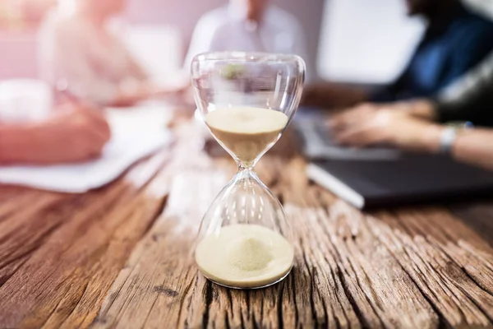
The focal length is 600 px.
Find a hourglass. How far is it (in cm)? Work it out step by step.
Location: (246, 136)
Edge pixels: (244, 287), (247, 53)
Size in pixels = sqrt((247 - 244)^2 + (287 - 53)^2) = 234 px
Physical size: about 14.8 cm
Distance = focal length * physical size / size in pixels = 600 * 14.8 / 234 = 37.9 cm
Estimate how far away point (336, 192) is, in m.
0.504
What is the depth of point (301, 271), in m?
0.378
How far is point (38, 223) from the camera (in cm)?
43.4
